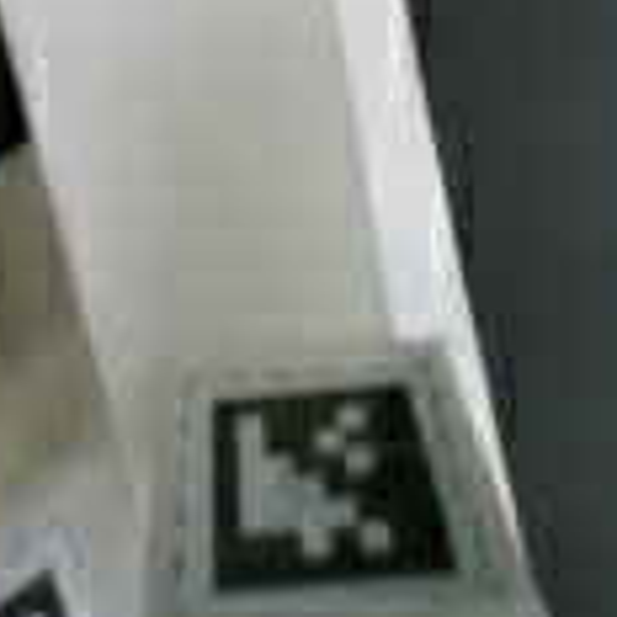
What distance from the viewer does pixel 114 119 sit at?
0.276ft

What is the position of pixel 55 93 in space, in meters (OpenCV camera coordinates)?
(-0.025, -0.012, 0.082)

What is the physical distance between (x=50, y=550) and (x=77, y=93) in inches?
1.20

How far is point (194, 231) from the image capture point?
0.289 ft

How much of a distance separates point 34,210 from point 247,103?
4.27 inches

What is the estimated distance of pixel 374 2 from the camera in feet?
0.504

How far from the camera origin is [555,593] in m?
0.228

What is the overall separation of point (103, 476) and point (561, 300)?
0.145 meters

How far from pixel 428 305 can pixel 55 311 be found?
0.267ft

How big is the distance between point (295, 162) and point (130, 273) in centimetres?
1.9

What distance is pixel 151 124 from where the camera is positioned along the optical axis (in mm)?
85

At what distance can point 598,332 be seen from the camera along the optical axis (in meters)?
0.214

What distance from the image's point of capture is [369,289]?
0.093 meters

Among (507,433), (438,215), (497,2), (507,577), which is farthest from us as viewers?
(507,433)

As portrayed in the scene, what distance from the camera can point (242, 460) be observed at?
74 mm

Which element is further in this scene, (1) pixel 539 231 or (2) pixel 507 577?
(1) pixel 539 231

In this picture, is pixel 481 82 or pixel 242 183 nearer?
pixel 242 183

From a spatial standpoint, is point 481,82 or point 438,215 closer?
point 438,215

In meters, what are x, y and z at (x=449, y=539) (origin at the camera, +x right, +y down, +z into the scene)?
(0.011, 0.010, 0.067)

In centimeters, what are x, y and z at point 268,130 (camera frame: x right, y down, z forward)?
(-0.4, -1.0, 8.7)

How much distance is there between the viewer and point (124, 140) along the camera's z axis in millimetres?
85

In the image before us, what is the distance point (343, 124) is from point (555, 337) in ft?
0.451

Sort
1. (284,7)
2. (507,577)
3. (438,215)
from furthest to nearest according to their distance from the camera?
(438,215)
(284,7)
(507,577)
